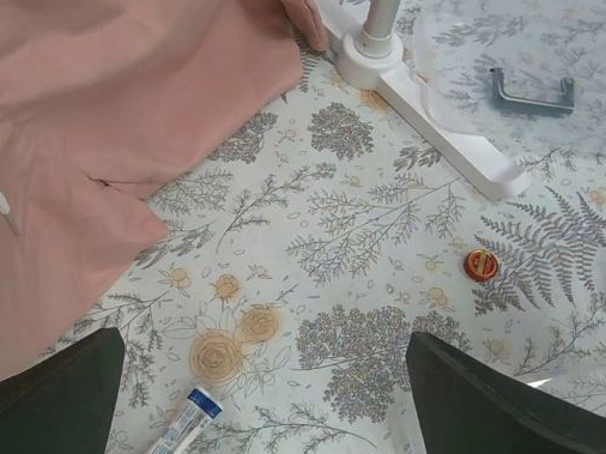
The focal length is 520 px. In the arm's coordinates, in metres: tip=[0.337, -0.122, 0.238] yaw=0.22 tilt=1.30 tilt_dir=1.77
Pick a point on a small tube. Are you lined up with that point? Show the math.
Small tube: pixel (199, 409)
Going straight down, the gripper lands at: (252, 440)
Error right in the picture ≈ -0.038 m
Error up in the picture ≈ 0.020 m
Picture right, in the arm's axes = (cos(yaw), sin(yaw)) = (cos(0.22), sin(0.22)) = (0.976, 0.218)
Picture up, in the arm's axes = (-sin(yaw), cos(yaw)) = (-0.218, 0.976)
Move = error right × picture right + error up × picture up = -0.038 × (0.976, 0.218) + 0.020 × (-0.218, 0.976) = (-0.041, 0.011) m
New position = tip + move = (0.337, -0.122) + (-0.041, 0.011) = (0.296, -0.111) m
Distance to move = √((-0.041)² + 0.011²) = 0.042 m
Lined up (within 0.02 m)? 0.042 ≥ 0.02, so no
